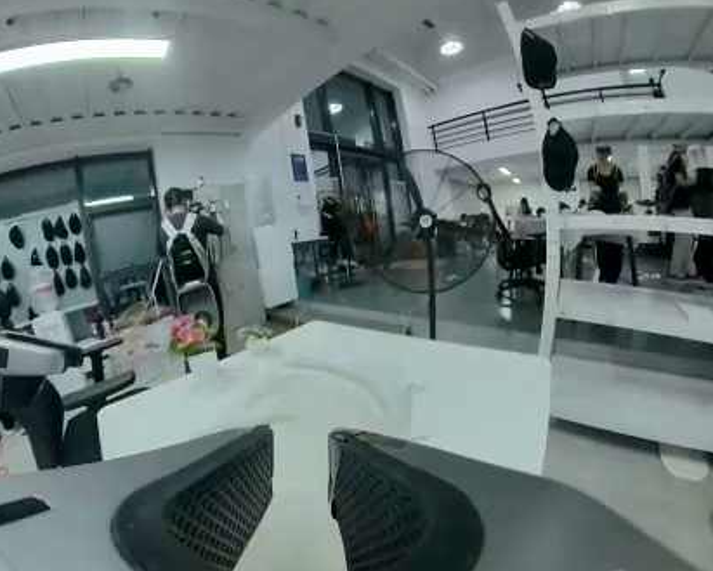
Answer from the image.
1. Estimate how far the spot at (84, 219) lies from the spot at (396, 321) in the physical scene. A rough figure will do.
about 3.6 metres
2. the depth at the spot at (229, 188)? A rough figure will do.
about 2.7 metres
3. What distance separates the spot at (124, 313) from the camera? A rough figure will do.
about 2.3 metres
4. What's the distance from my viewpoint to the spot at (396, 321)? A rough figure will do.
about 2.4 metres
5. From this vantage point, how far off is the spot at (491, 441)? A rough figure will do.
about 0.3 metres
